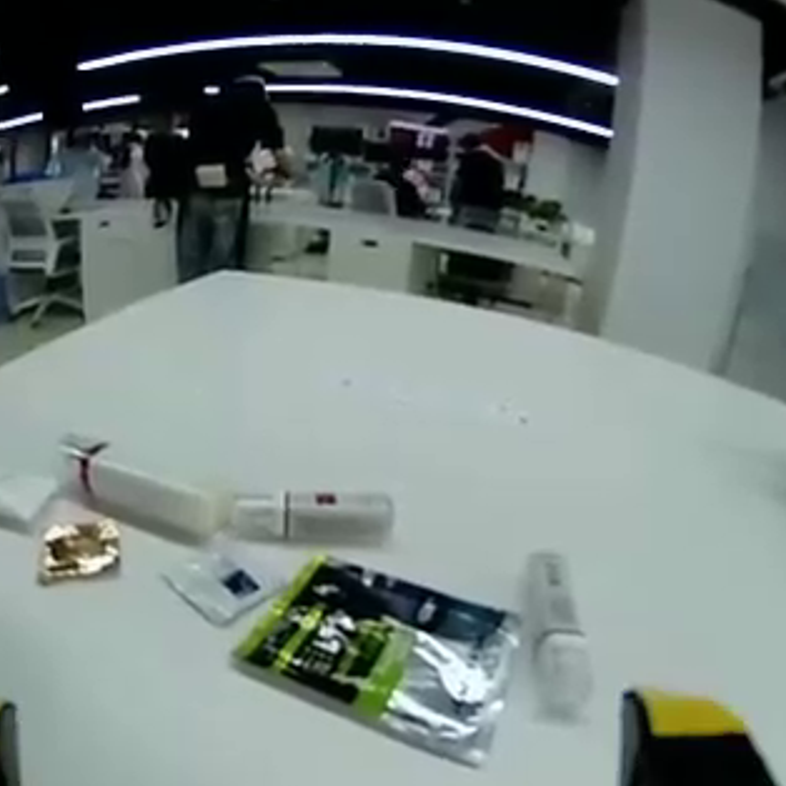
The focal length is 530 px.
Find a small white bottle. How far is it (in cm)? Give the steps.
Position in the image: (354, 519)
Edges: (231, 516), (391, 516)
Size in the image = 391 - 231 = 160 px
Physical size: about 12.2 cm
Depth = focal length * physical size / size in the image = 530 * 12.2 / 160 = 40.4 cm
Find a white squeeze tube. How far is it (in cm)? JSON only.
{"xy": [148, 496], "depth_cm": 39.5}
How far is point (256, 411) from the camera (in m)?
0.579
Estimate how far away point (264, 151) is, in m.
2.023
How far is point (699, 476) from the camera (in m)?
0.534
